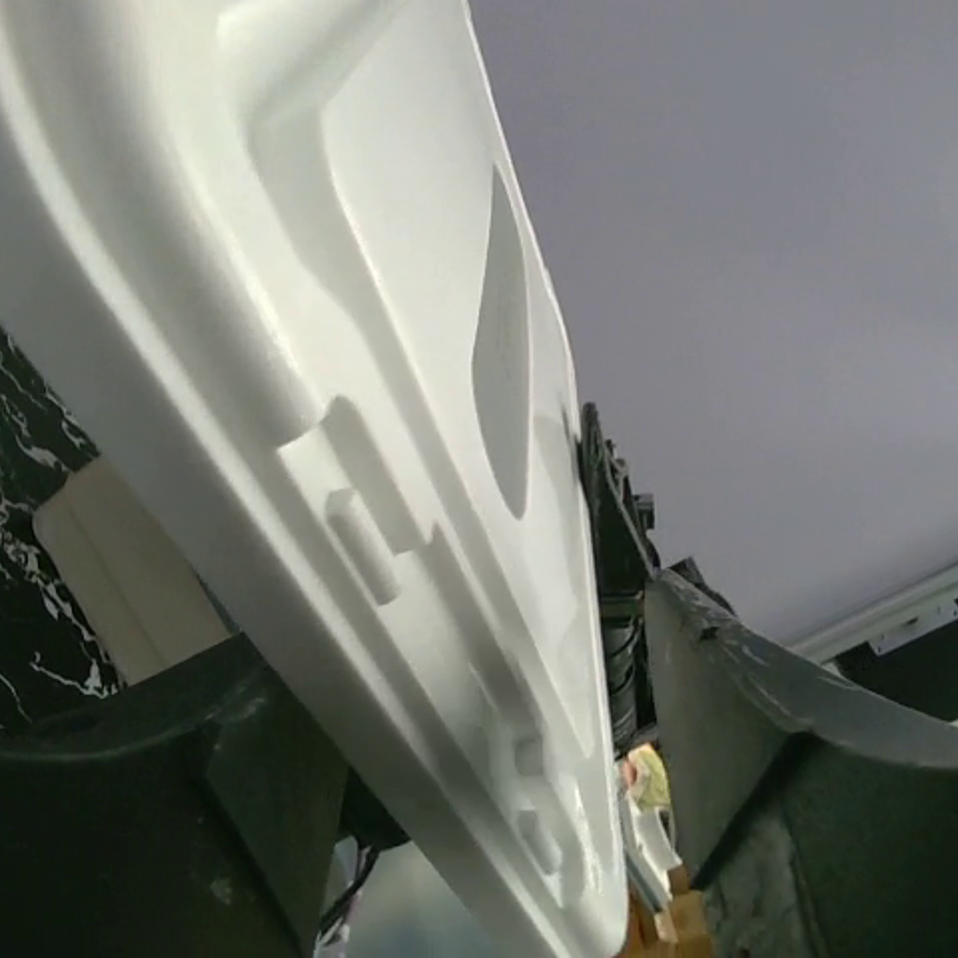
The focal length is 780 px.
So how far away from us is the white plastic lid near (x=238, y=218) in this picture? Answer in a sentence. Measured from the camera, the white plastic lid near (x=238, y=218) is 70 millimetres away.
Which direction and how far sideways to align the fingertips with the white plastic lid near (x=238, y=218)? Answer in a sentence. Laterally, the white plastic lid near (x=238, y=218) lies away from the gripper tips by 23 millimetres left.
